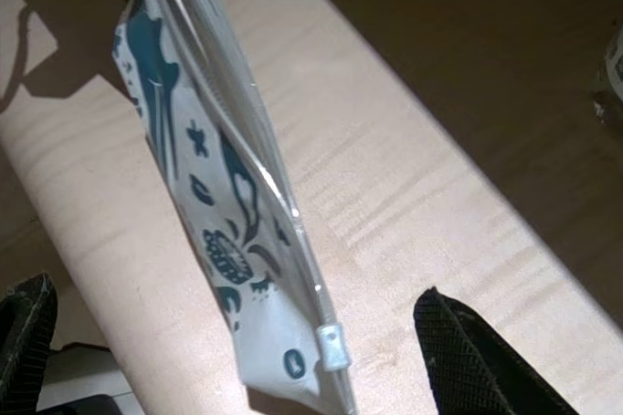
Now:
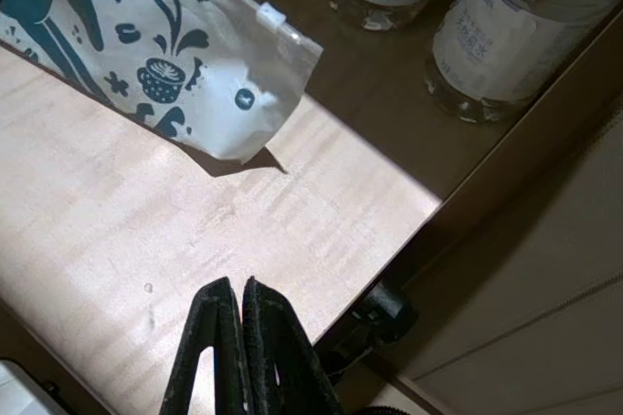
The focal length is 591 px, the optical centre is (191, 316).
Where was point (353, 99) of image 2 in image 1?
[591, 243]
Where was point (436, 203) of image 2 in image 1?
out of view
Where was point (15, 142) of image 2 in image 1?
[173, 231]
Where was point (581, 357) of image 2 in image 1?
out of view
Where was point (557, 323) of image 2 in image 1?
out of view
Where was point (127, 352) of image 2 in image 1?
out of view
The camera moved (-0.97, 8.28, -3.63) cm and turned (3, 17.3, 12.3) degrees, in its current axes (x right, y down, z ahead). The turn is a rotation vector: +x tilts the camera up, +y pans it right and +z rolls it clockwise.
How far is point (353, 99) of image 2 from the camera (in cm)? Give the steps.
In image 1: (591, 243)
Lens distortion: small
With the camera's turn undone = (591, 243) rotated by (-3, -17.3, -12.3) degrees = (351, 227)
Shift in y = 227 - 99 = 128 px
Pixels from centre = 227 - 316 = -89 px
Depth = (focal length × move down - pixels from centre × move ahead) / shift = (591 × 8.28 - (-89) × (-3.63)) / 128 = (4893.48 - 323.07) / 128 = 4570.41 / 128 = 35.7 cm
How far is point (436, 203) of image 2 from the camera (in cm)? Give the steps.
In image 1: out of view, so can't triangulate
Depth by eye ≈ 33.9 cm
